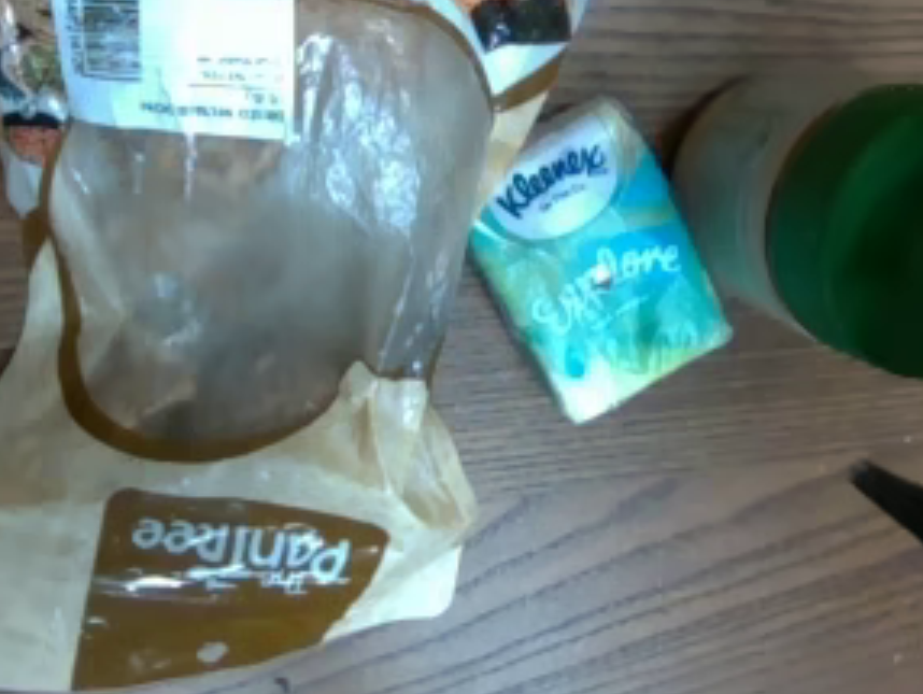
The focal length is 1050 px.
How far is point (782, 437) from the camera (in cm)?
33.8
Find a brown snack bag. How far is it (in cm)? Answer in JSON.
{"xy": [256, 53], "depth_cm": 22.2}
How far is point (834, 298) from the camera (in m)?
0.231
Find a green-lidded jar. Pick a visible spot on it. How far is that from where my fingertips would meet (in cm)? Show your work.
Where the fingertips would meet: at (450, 658), depth ≈ 9.5 cm
Green-lidded jar: at (876, 192), depth ≈ 22.7 cm
Forward = object depth - fingertip depth = 22.7 - 9.5 = 13.2 cm
Right of the fingertips ≈ 9.1 cm
Down from the fingertips ≈ -5.4 cm
Total distance = √(forward² + right² + down²) = √(13.2² + 9.1² + (-5.4)²) = 16.9 cm
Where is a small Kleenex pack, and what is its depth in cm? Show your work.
Location: (579, 240)
Opposite edges: (533, 143), (653, 383)
Span in pixels = √((653 - 533)² + (383 - 143)²) = 268 px
Actual span ≈ 7.4 cm
Depth = focal length · actual span / span in pixels = 1050 · 7.4 / 268 = 29.0 cm
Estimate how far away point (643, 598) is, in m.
0.342
